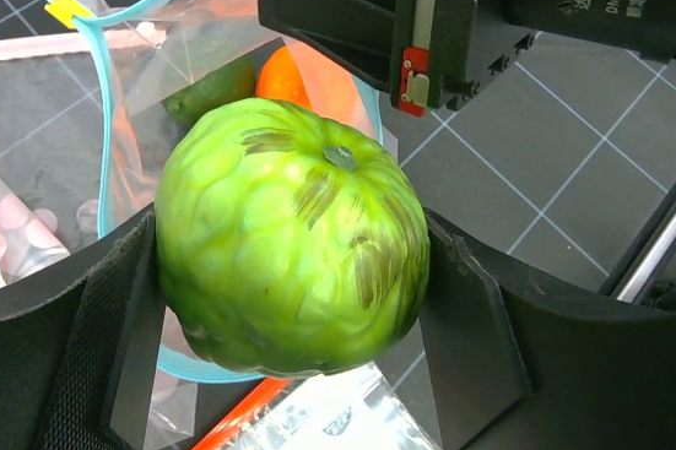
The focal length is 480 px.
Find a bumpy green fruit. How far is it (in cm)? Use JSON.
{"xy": [292, 238], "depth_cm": 9.7}
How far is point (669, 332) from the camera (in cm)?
4.5
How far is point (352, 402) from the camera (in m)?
0.32
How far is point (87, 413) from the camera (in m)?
0.08
